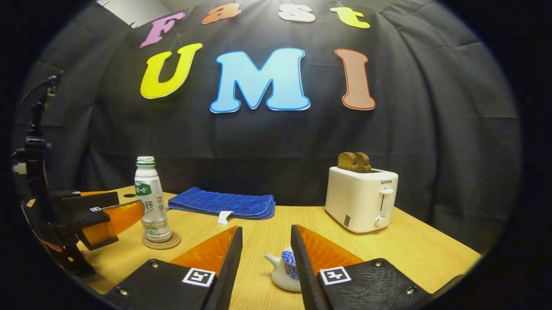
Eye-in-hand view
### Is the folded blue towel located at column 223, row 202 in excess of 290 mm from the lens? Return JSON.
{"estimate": true}

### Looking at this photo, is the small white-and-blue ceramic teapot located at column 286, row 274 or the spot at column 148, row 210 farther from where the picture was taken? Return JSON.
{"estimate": "spot at column 148, row 210"}

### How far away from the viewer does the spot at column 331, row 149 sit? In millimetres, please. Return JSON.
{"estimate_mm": 564}

